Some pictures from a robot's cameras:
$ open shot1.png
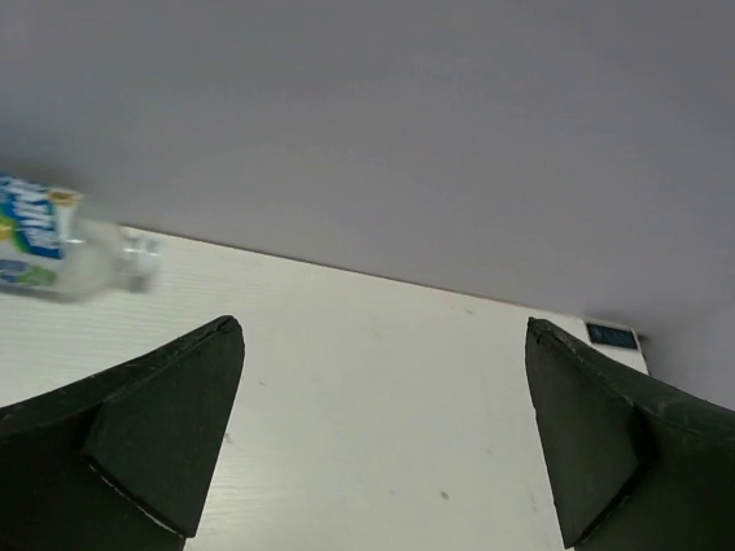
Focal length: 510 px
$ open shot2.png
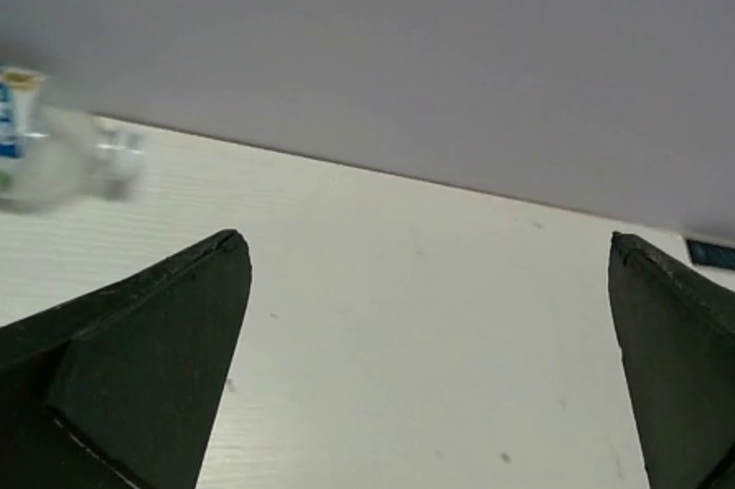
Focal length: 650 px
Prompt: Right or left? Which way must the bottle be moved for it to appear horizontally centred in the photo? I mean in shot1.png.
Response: right

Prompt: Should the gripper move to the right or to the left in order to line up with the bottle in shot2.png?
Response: left

